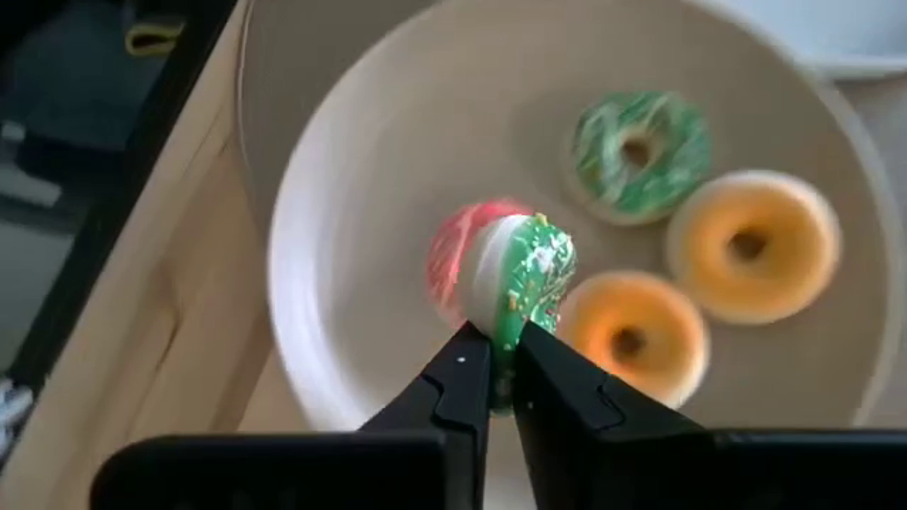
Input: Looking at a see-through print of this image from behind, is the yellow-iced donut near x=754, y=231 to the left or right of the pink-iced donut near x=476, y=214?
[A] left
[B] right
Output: [A] left
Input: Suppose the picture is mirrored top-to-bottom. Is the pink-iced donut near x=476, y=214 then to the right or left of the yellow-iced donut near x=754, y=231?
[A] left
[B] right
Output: [A] left
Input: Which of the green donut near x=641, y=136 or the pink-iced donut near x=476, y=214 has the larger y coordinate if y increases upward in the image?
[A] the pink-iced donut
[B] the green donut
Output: [B] the green donut
